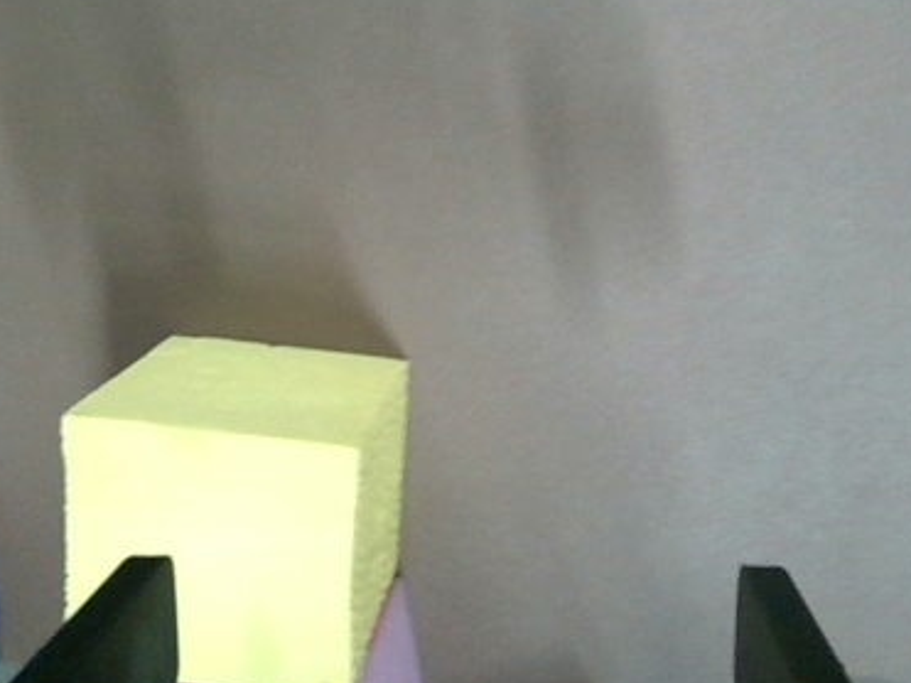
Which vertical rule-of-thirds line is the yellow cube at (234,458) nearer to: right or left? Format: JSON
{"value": "left"}

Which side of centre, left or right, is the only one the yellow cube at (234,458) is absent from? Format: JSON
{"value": "right"}

